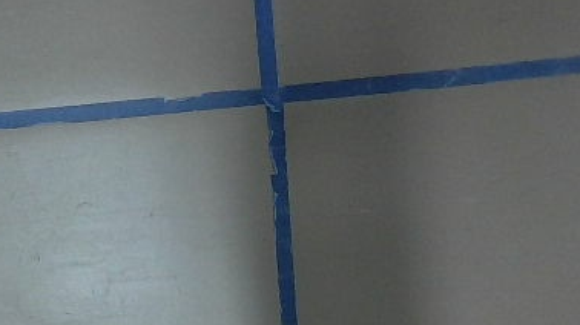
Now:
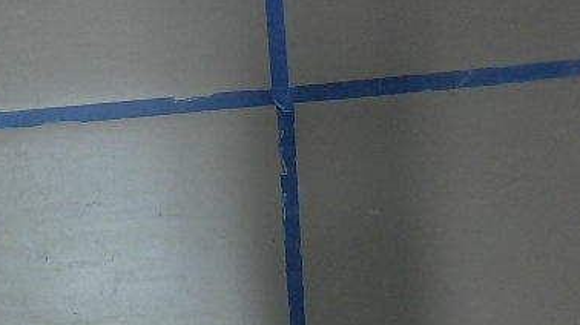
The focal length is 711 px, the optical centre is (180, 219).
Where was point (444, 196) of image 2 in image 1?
[434, 195]
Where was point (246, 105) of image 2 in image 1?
[236, 104]
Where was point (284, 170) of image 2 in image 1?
[275, 170]
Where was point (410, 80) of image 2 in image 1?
[399, 79]
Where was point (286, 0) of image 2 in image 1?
[275, 0]
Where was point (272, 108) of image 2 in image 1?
[262, 107]
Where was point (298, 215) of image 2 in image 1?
[289, 214]
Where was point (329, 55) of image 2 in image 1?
[318, 55]
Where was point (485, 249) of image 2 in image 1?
[475, 246]
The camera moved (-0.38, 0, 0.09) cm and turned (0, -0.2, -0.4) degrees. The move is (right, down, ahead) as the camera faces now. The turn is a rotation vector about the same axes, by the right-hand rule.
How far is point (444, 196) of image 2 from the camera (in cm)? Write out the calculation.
Match in image 1: (434, 195)
Lens distortion: small
With the camera's turn undone = (434, 195) rotated by (0, 0.2, 0.4) degrees = (437, 197)
Shift in x = 437 - 444 = -7 px, too small to triangulate
Estimated depth ≈ 42.5 cm
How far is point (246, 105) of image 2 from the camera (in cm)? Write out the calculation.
Match in image 1: (236, 104)
Lens distortion: small
With the camera's turn undone = (236, 104) rotated by (0, 0.2, 0.4) degrees = (239, 104)
Shift in x = 239 - 246 = -7 px, too small to triangulate
Estimated depth ≈ 41.9 cm
